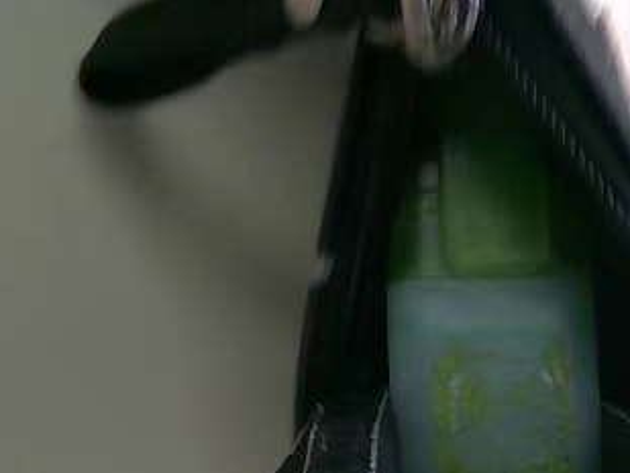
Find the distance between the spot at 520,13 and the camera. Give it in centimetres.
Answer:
about 8.4cm
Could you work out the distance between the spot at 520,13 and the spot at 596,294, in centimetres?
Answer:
about 3.1cm
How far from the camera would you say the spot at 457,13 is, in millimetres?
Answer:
about 84mm
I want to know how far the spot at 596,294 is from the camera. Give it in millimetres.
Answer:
about 87mm
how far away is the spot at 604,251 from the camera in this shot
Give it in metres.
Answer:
about 0.085m
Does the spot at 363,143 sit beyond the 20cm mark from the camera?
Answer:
no
